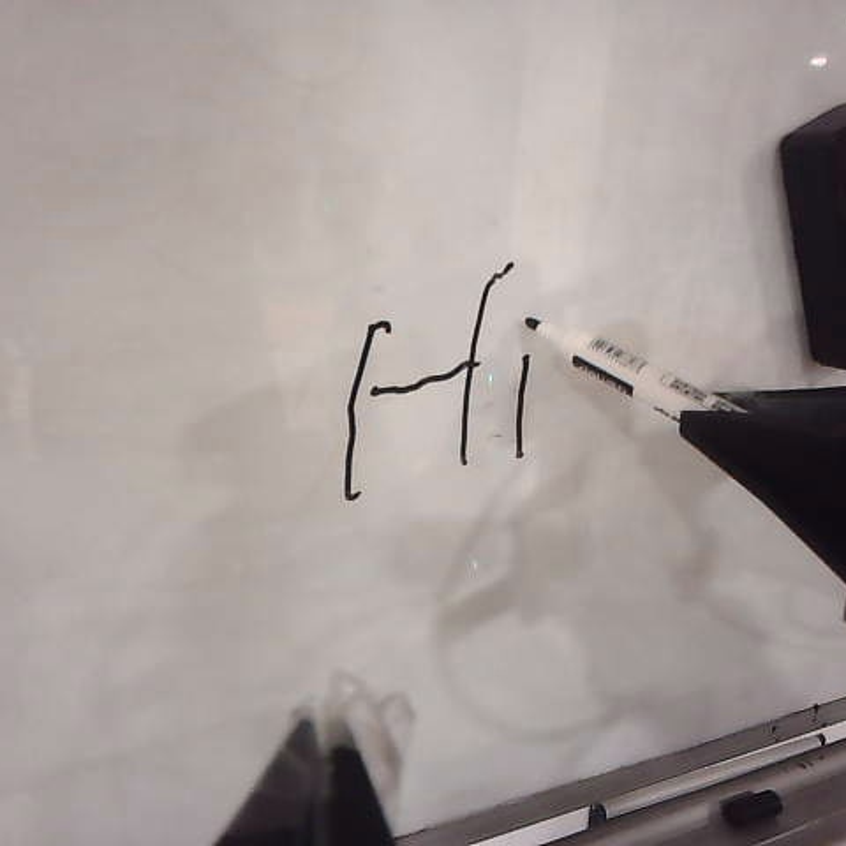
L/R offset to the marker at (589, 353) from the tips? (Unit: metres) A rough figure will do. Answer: 0.09 m right
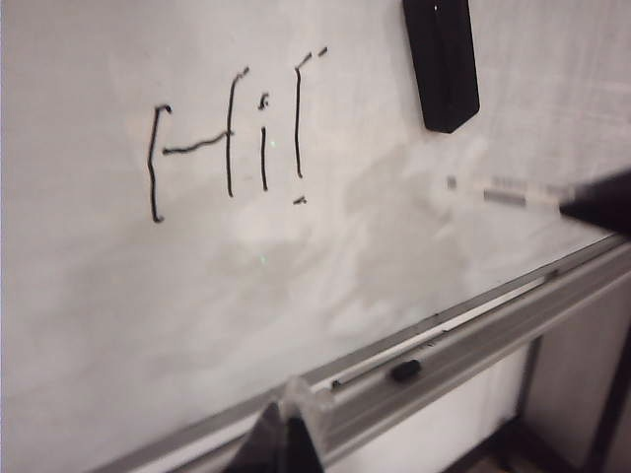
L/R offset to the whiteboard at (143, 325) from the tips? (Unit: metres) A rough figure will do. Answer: 0.12 m left
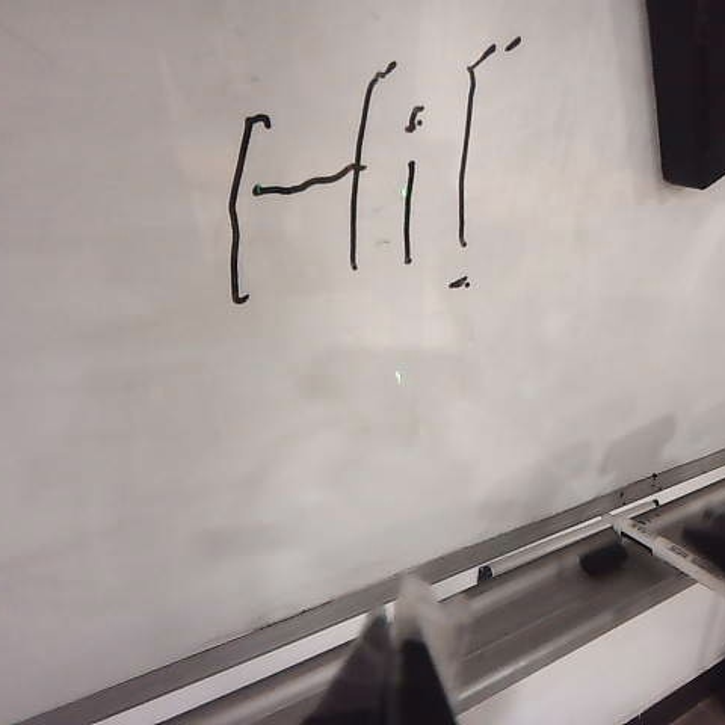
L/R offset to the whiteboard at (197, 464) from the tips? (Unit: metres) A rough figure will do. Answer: 0.11 m left
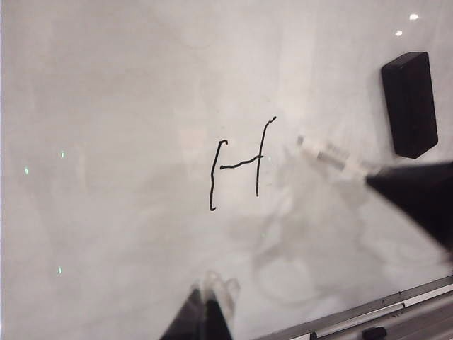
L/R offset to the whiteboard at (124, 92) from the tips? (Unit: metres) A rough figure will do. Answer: 0.08 m left
